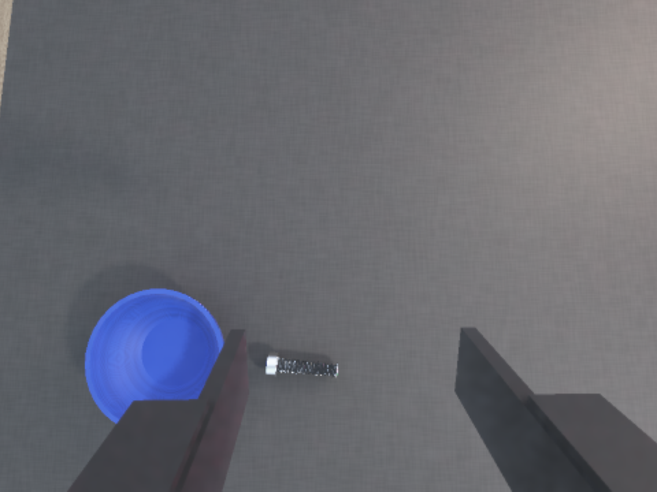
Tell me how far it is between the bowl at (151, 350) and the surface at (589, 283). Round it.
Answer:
It's about 31 centimeters.
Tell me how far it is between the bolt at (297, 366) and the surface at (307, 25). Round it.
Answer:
It's about 26 centimeters.
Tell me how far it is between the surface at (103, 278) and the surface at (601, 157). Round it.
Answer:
It's about 38 centimeters.
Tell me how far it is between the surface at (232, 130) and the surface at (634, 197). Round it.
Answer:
It's about 30 centimeters.
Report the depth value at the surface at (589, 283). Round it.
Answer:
Around 27 centimeters.
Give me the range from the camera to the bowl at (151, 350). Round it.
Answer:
Approximately 27 centimeters.
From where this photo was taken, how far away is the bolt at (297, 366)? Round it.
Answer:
It's 25 centimeters away.
